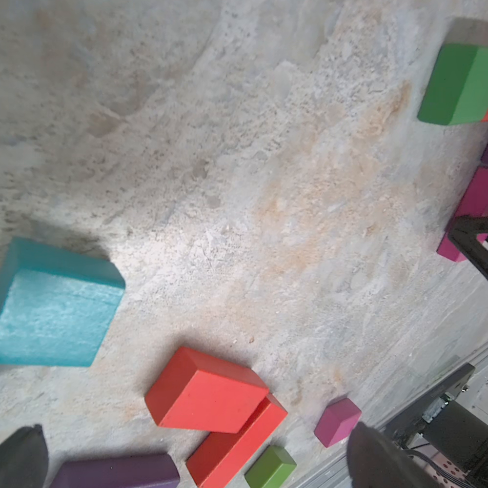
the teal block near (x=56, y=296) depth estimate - 3.4in.
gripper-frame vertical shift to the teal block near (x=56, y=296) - Up 1.6in.
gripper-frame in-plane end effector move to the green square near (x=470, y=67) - Right 4.4in; up 3.6in.
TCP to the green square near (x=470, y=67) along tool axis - 3.6in.
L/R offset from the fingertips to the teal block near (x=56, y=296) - Left 1.5in.
